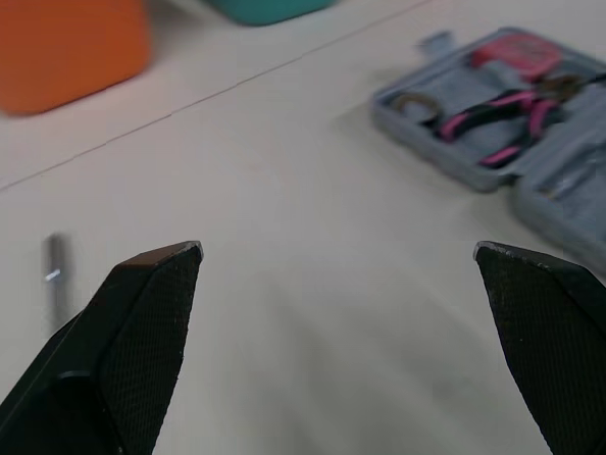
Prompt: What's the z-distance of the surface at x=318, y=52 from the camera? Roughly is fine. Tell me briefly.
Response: Depth: 396mm.

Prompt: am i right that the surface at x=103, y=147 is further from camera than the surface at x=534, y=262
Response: Yes.

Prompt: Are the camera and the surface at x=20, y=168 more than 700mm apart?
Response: No.

